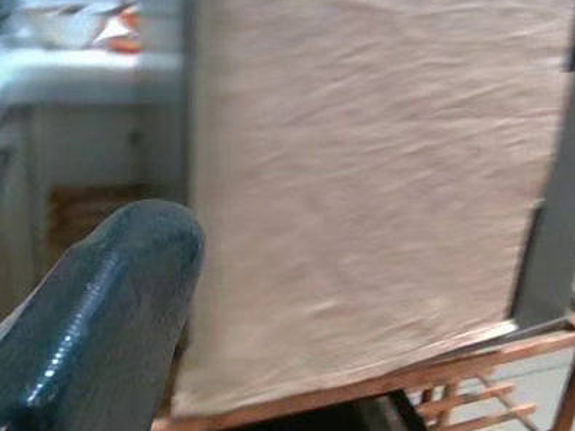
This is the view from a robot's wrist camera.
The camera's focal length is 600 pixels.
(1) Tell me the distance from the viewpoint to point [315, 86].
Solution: About 40 centimeters.
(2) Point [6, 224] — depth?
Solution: About 84 centimeters.
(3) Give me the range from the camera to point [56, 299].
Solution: About 7 centimeters.
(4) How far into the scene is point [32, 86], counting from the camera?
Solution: About 85 centimeters.
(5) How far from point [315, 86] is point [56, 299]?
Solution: About 35 centimeters.
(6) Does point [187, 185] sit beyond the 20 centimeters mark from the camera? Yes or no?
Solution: Yes.
